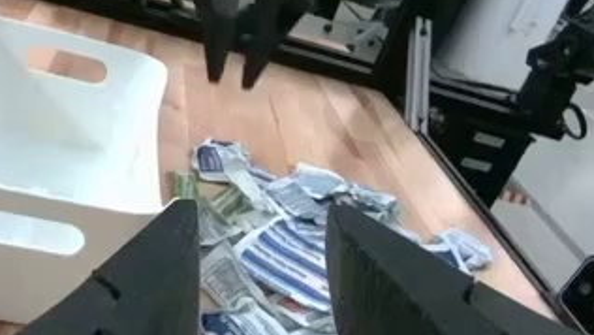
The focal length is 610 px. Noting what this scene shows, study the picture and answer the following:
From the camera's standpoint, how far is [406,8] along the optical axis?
81.7cm

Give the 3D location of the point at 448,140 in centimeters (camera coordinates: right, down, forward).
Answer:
(20.9, -4.1, 89.7)

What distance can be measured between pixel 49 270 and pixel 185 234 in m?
0.202

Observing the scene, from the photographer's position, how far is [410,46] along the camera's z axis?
0.815 m

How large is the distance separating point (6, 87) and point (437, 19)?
0.595 meters

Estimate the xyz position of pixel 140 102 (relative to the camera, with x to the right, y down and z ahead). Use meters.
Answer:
(-0.107, -0.044, 0.401)

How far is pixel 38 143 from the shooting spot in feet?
1.362

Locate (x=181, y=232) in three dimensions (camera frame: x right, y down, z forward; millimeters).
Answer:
(-17, 10, 90)

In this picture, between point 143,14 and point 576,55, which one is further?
point 576,55

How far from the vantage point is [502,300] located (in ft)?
0.249

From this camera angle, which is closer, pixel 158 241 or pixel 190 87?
pixel 158 241

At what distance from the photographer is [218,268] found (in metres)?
0.366

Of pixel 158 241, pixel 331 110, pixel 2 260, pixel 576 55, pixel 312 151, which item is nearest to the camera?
pixel 158 241

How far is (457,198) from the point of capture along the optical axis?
24.44 inches

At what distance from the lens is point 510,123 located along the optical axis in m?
0.905

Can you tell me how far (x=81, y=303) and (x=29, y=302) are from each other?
0.235m

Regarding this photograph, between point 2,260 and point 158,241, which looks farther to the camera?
point 2,260

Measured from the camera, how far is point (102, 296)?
69mm

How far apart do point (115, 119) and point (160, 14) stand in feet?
1.132

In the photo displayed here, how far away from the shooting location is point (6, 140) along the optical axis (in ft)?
1.323

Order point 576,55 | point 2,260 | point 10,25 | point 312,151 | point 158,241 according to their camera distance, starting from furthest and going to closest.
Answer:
point 576,55 > point 312,151 > point 10,25 > point 2,260 > point 158,241

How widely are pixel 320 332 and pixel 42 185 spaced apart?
0.652 ft

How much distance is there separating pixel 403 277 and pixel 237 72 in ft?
2.121
